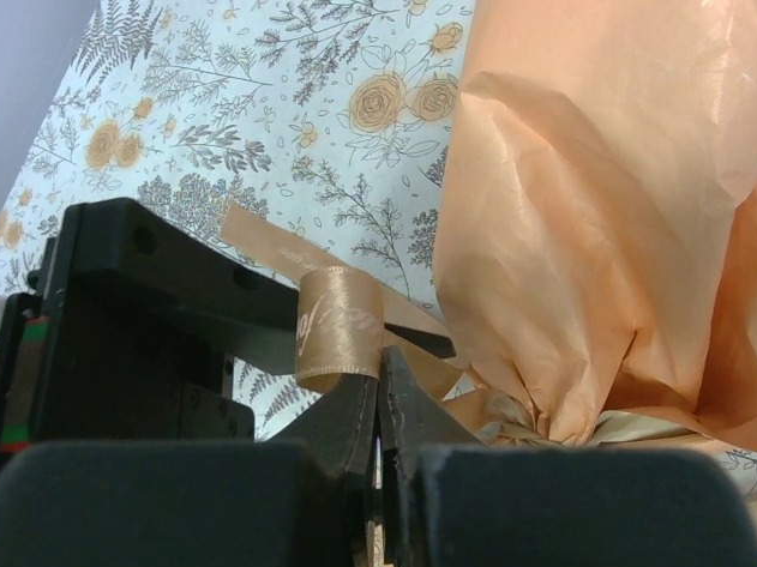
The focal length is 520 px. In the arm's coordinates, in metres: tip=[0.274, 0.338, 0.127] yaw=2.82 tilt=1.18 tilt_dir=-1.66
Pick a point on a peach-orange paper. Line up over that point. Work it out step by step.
Peach-orange paper: at (641, 245)
Going straight down, the gripper lands at: (380, 357)
Offset right in the image ≈ 0.070 m
Offset up in the image ≈ 0.032 m
Image right, in the arm's axes = (cos(yaw), sin(yaw)) = (cos(2.82), sin(2.82)) = (-0.949, 0.316)
Image up, in the arm's axes = (-sin(yaw), cos(yaw)) = (-0.316, -0.949)
Move = offset right × image right + offset up × image up = 0.070 × (-0.949, 0.316) + 0.032 × (-0.316, -0.949) = (-0.077, -0.008) m
New position = tip + move = (0.274, 0.338) + (-0.077, -0.008) = (0.197, 0.330) m
Length of the move = √((-0.077)² + (-0.008)²) = 0.077 m
Already lined up (within 0.02 m)? 0.077 ≥ 0.02, so no
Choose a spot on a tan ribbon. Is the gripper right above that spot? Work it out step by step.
Tan ribbon: at (347, 305)
Going straight down, the gripper lands at: (380, 357)
Offset right in the image ≈ 0.005 m, ignoring height (the point only appears left of the landing spot because of the viewpoint)
Offset up in the image ≈ 0.009 m
Image right, in the arm's axes = (cos(yaw), sin(yaw)) = (cos(2.82), sin(2.82)) = (-0.949, 0.316)
Image up, in the arm's axes = (-sin(yaw), cos(yaw)) = (-0.316, -0.949)
Move = offset right × image right + offset up × image up = 0.005 × (-0.949, 0.316) + 0.009 × (-0.316, -0.949) = (-0.008, -0.007) m
New position = tip + move = (0.274, 0.338) + (-0.008, -0.007) = (0.266, 0.331) m
Length of the move = √((-0.008)² + (-0.007)²) = 0.011 m
Lined up (within 0.02 m)? 0.011 < 0.02, so yes
